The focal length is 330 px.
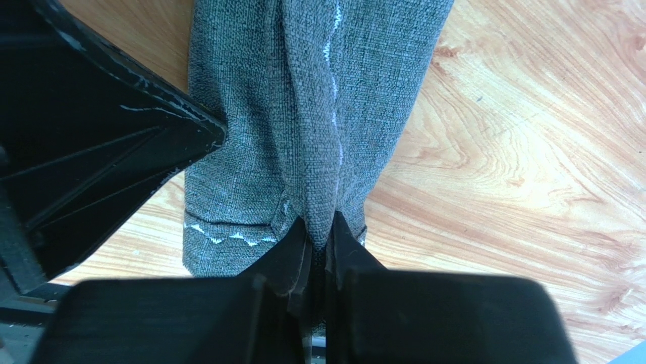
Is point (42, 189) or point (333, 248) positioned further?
point (333, 248)

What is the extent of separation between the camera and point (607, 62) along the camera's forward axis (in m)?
0.169

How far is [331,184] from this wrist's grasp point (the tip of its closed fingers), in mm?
35

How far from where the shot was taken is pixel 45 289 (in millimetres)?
188

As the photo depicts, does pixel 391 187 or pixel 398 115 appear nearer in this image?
pixel 398 115

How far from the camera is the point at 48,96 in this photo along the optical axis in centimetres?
6.9

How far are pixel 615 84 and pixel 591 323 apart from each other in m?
0.308

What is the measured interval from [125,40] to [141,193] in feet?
0.201

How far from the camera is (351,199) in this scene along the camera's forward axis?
6.18 inches

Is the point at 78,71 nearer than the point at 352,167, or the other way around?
the point at 78,71

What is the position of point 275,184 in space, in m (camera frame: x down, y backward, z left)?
(0.002, -0.155, 0.021)

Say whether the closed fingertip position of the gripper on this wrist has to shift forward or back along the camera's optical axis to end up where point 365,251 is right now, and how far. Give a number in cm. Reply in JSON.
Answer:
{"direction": "back", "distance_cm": 5.4}

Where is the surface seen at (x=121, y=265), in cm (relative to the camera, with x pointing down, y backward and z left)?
(4.8, -18.4, 11.3)

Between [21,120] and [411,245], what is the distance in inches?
8.16

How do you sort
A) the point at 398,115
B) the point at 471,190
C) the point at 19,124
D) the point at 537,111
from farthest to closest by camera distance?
1. the point at 471,190
2. the point at 537,111
3. the point at 398,115
4. the point at 19,124

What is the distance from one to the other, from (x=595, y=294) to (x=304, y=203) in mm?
360

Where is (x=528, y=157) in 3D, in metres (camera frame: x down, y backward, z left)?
(-0.014, -0.197, -0.128)

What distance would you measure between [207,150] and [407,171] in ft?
0.360

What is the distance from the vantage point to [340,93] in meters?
0.133

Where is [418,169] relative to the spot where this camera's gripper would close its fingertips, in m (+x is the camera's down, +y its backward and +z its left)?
(-0.024, -0.036, -0.057)

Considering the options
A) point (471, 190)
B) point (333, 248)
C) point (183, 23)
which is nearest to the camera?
point (333, 248)

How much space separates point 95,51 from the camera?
2.67 inches

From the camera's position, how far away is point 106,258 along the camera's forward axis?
179mm

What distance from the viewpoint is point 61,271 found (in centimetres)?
8.6

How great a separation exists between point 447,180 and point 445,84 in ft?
0.200

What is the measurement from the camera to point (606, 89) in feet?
0.585

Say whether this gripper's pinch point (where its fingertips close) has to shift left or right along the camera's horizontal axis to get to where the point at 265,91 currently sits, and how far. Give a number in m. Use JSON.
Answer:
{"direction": "left", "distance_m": 0.021}
